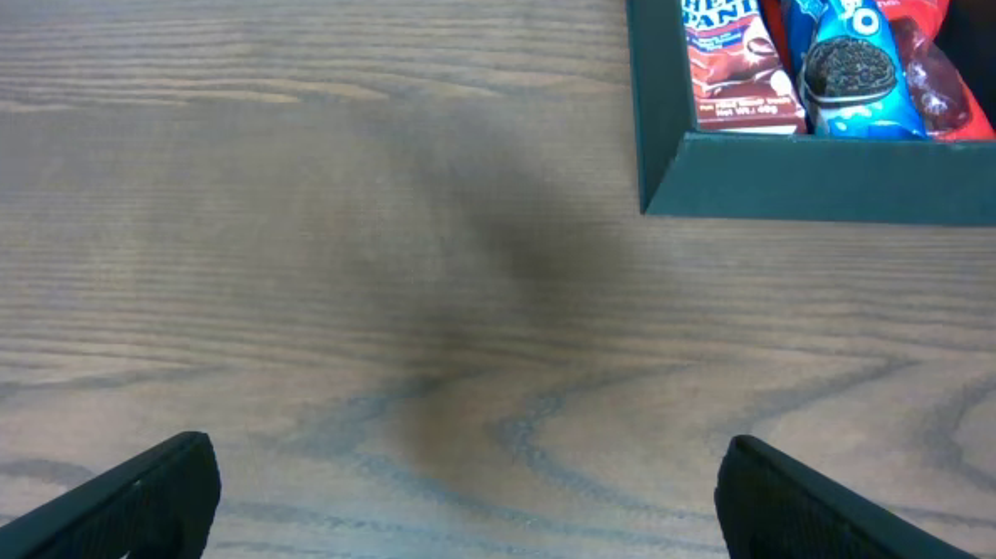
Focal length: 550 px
- Before approaching the blue Oreo pack, how far must I move horizontally and vertically to be lined up, in centimeters? No need to be exact.
= 19 to the right and 6 up
- Side offset from my fingertips to the red snack bag seen at 744,91, in centimeters? No need to be exact.
= 15 to the right
- I need to line up with the box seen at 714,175. How far sideways, in centimeters? No need to be exact.
= 13 to the right
